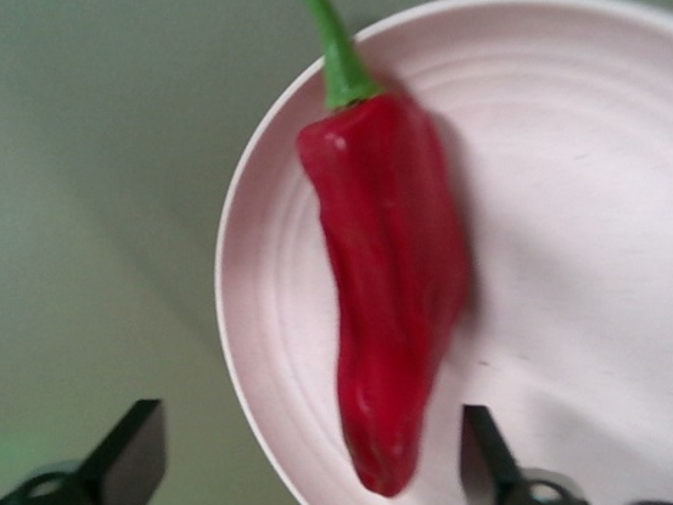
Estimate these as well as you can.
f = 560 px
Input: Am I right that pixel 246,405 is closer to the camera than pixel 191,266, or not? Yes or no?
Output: yes
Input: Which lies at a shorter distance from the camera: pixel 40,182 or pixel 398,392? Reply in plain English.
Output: That's pixel 398,392.
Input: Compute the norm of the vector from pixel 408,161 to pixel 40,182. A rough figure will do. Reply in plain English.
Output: Looks like 9 inches.
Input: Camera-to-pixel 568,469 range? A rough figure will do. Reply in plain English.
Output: The depth is 7 inches.
